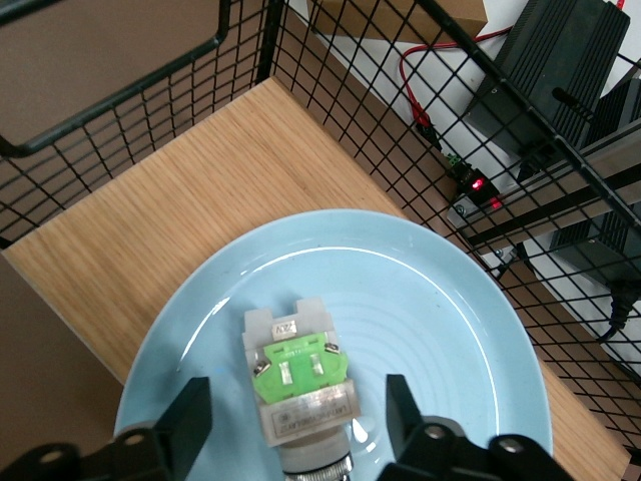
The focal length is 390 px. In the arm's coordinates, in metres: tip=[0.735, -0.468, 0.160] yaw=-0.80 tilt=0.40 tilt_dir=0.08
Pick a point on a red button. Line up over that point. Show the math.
Red button: at (300, 371)
Where the gripper would land: (299, 391)
Error right in the picture ~ -0.004 m
Error up in the picture ~ 0.010 m
Picture right, in the arm's axes = (cos(yaw), sin(yaw)) = (cos(-0.80), sin(-0.80)) = (0.697, -0.717)
Picture up, in the arm's axes = (-sin(yaw), cos(yaw)) = (0.717, 0.697)
Move = error right * picture right + error up * picture up = -0.004 * (0.697, -0.717) + 0.010 * (0.717, 0.697) = (0.004, 0.010) m
New position = tip + move = (0.735, -0.468) + (0.004, 0.010) = (0.739, -0.458) m
Length of the move = sqrt(0.004**2 + 0.010**2) = 0.011 m
Lined up already (within 0.02 m)? 0.011 < 0.02, so yes
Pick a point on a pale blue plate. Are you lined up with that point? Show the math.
Pale blue plate: at (431, 321)
Where the gripper would land: (299, 391)
Error right in the picture ~ 0.068 m
Error up in the picture ~ 0.029 m
Picture right, in the arm's axes = (cos(yaw), sin(yaw)) = (cos(-0.80), sin(-0.80)) = (0.697, -0.717)
Picture up, in the arm's axes = (-sin(yaw), cos(yaw)) = (0.717, 0.697)
Move = error right * picture right + error up * picture up = 0.068 * (0.697, -0.717) + 0.029 * (0.717, 0.697) = (0.068, -0.029) m
New position = tip + move = (0.735, -0.468) + (0.068, -0.029) = (0.803, -0.497) m
Length of the move = sqrt(0.068**2 + (-0.029)**2) = 0.074 m
Lined up (within 0.02 m)? 0.074 >= 0.02, so no
